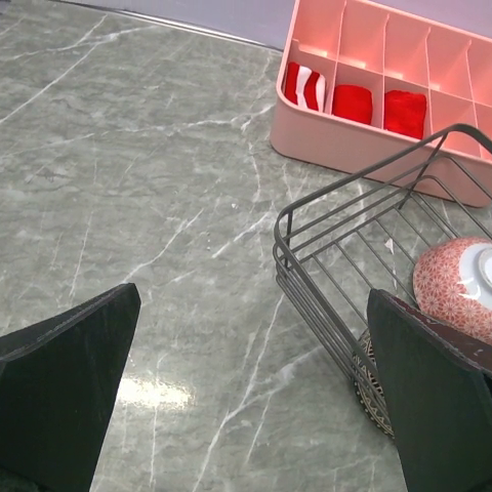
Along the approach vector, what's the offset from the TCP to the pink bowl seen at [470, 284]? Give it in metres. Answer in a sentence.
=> Along where the gripper points, the separation between its tips and the pink bowl seen at [470, 284] is 0.123m.
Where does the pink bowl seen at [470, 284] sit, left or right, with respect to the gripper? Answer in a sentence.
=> Relative to the gripper, the pink bowl seen at [470, 284] is on the right.
